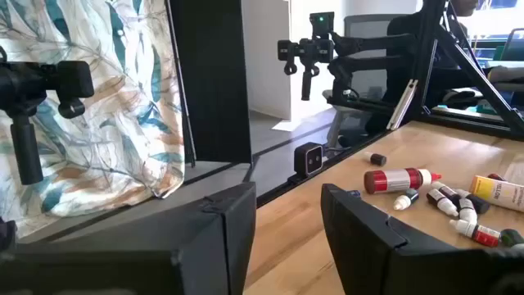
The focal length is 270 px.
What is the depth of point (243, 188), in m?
0.097
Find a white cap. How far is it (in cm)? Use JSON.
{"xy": [448, 208], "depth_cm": 35.2}
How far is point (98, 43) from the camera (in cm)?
107.8
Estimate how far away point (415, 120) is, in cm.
71.5
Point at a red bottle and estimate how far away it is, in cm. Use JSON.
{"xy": [391, 180], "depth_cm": 39.6}
